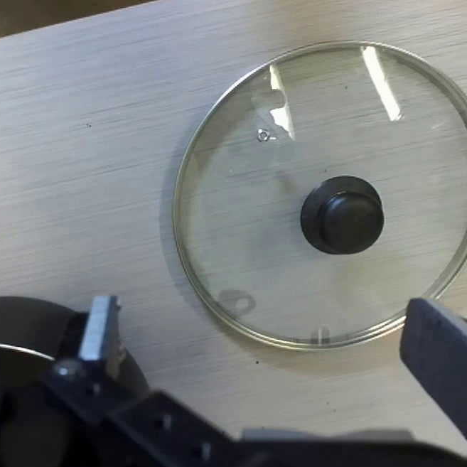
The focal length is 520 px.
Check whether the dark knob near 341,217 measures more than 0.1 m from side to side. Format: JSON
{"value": false}
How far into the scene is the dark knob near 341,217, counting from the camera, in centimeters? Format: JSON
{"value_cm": 38.8}
